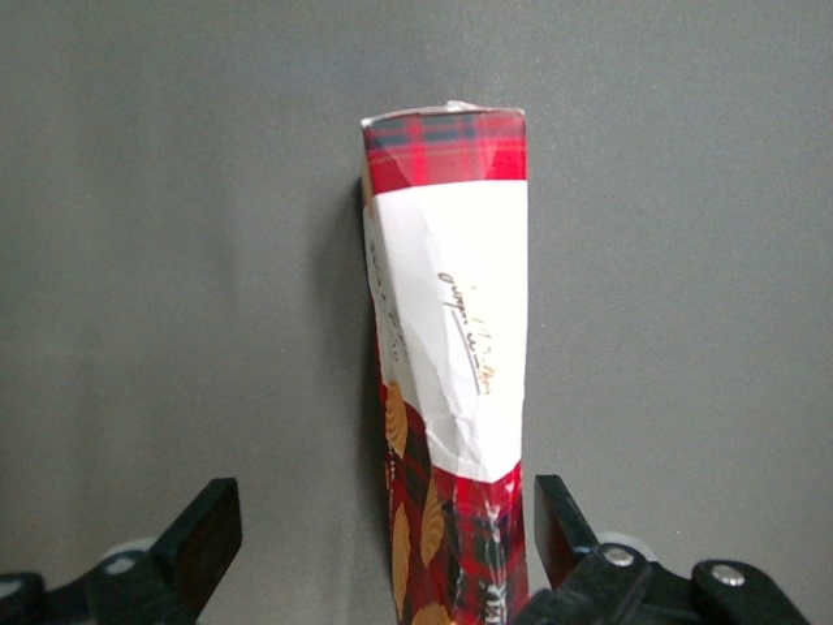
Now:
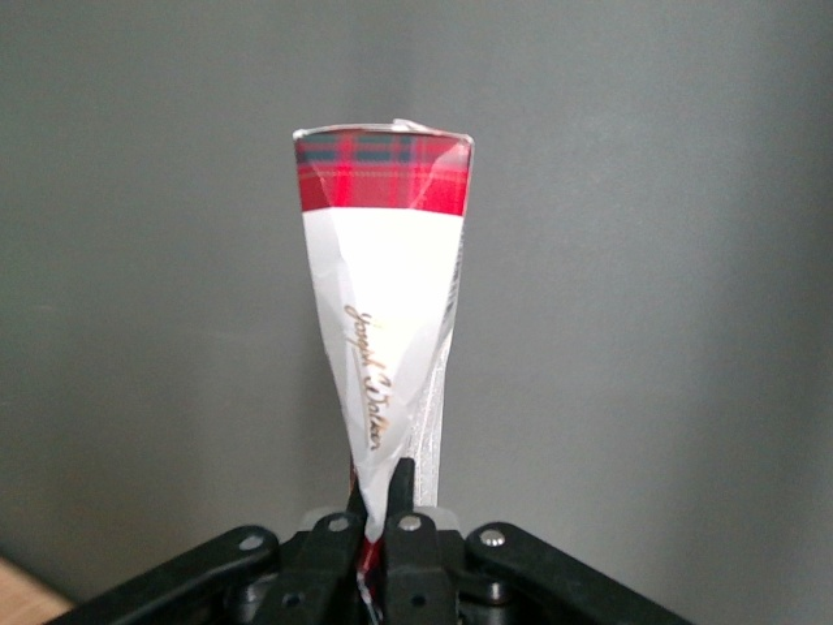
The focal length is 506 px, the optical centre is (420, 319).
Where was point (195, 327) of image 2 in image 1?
[1, 334]
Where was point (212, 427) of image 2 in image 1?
[59, 524]
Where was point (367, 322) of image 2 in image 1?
moved
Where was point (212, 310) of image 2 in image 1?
[36, 298]
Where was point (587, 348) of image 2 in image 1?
[734, 335]
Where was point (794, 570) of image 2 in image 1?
out of view
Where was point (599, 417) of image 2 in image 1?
[748, 447]
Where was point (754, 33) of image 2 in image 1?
out of view
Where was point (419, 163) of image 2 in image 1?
moved
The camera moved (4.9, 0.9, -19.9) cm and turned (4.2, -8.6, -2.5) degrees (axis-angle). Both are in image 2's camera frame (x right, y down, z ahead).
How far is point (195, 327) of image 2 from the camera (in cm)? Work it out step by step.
In image 1: (1, 334)
Lens distortion: small
With the camera's turn undone = (1, 334) rotated by (-4.2, 8.6, 2.5) degrees = (114, 353)
Disparity in x = 114 - 195 = -81 px
Pixels from centre = 114 - 420 = -306 px
Depth = (focal length · move right - pixels from centre · move ahead) / disparity = (506 · 4.9 - (-306) · (-19.9)) / (-81) = (2479.4 - 6089.4) / (-81) = -3610 / (-81) = 44.6 cm
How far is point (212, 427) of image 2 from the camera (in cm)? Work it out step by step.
In image 1: (59, 524)
Lens distortion: small
With the camera's turn undone = (59, 524) rotated by (-4.2, 8.6, 2.5) degrees = (146, 534)
Disparity in y = 534 - 427 = 107 px
Pixels from centre = 534 - 319 = 215 px
Depth = (focal length · move down - pixels from centre · move ahead) / disparity = (506 · 0.9 - 215 · (-19.9)) / 107 = (455.4 - (-4278.5)) / 107 = 4733.9 / 107 = 44.2 cm
